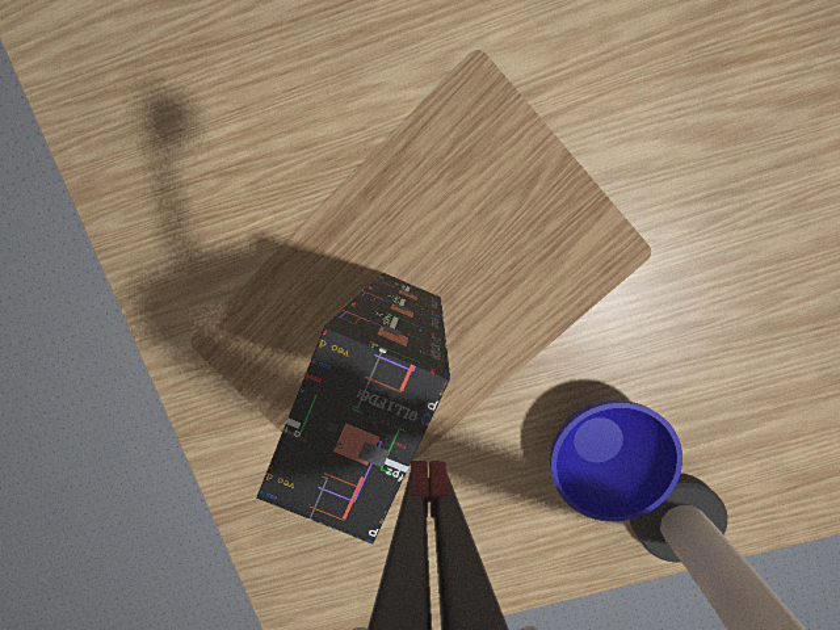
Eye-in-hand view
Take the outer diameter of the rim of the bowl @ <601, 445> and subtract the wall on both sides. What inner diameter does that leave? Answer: Approximately 109 mm.
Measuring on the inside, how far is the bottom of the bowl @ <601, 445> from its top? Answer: Approximately 46 mm.
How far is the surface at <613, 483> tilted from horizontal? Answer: Approximately 49 deg.
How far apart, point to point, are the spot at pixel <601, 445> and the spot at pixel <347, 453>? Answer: Approximately 339 mm.
